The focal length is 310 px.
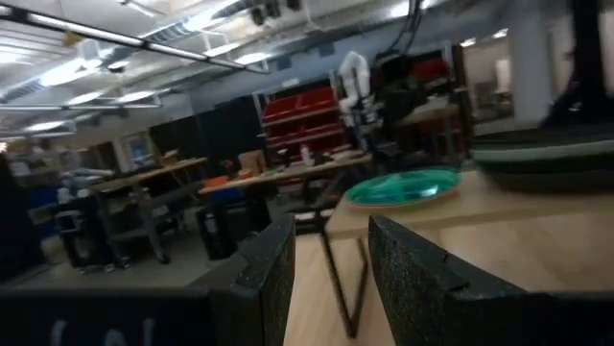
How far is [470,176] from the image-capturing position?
0.468 metres

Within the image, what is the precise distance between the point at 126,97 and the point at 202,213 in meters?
2.949

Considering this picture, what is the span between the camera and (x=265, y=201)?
3529mm

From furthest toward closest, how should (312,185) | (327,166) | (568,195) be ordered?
(312,185), (327,166), (568,195)

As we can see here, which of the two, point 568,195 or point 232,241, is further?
point 232,241

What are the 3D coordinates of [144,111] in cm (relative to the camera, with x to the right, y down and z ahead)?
(-269.0, -106.2, 503.8)

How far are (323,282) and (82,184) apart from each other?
3982 mm

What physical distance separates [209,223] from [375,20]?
11.746 feet

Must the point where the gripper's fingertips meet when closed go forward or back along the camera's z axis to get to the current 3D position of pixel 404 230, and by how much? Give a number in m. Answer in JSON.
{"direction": "back", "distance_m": 0.020}

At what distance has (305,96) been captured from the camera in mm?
4331

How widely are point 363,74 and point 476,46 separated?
2.894 meters

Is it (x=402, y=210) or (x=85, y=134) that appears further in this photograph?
(x=85, y=134)

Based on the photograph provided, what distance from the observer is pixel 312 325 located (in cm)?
44.9

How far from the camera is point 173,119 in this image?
490.7 cm

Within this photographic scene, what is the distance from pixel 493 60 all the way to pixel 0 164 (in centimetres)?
699.5

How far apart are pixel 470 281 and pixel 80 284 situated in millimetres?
4382

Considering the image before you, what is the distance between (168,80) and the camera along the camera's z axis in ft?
16.484

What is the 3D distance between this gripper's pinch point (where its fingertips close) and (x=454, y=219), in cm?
27.6

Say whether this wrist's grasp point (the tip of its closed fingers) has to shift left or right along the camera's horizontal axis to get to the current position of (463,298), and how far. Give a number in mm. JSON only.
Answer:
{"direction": "right", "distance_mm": 18}

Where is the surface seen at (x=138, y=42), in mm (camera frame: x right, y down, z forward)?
(-2001, -1562, 3609)

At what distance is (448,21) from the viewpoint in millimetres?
4514

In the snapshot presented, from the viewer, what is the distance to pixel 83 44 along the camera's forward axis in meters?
3.656

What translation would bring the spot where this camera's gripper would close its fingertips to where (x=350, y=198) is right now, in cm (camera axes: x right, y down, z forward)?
(4.9, 1.3, 33.9)

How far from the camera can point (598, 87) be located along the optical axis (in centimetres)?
60.5

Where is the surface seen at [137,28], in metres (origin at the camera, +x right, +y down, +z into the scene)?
(-2.001, -1.721, 3.585)

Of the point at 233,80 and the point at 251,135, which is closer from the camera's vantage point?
the point at 251,135

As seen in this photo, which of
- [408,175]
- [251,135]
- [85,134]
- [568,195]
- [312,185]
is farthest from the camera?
[85,134]
